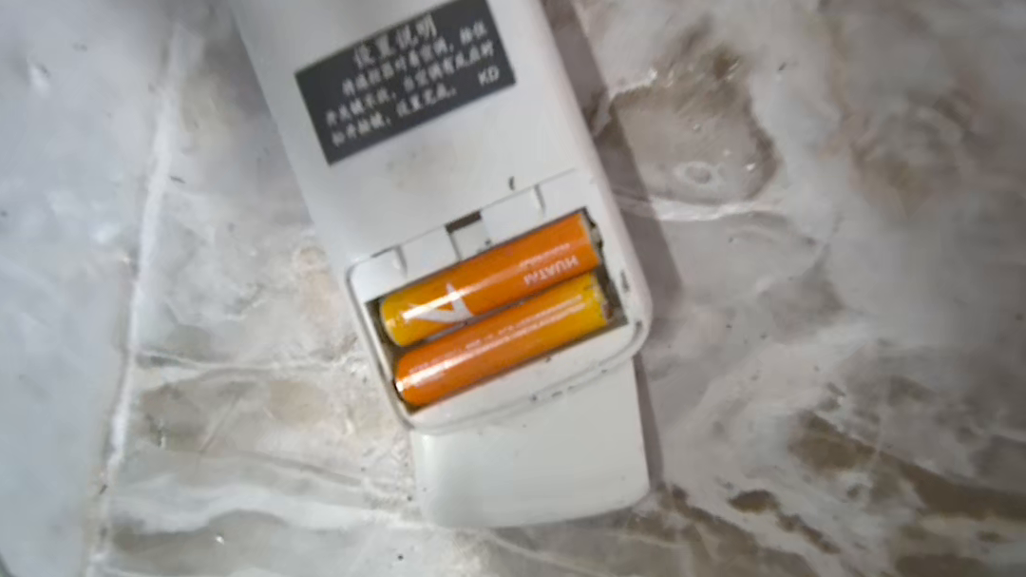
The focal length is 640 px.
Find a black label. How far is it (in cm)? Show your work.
Pixel: (431, 63)
Edge pixels: (311, 117), (497, 35)
Span in the image = sqrt((497 - 311)**2 + (117 - 35)**2) = 203 px
True span ~ 3.6 cm
Distance = focal length * true span / span in the image = 640 * 3.6 / 203 = 11.3 cm
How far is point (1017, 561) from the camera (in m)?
0.135
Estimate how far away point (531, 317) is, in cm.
11.9
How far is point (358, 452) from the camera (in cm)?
14.0
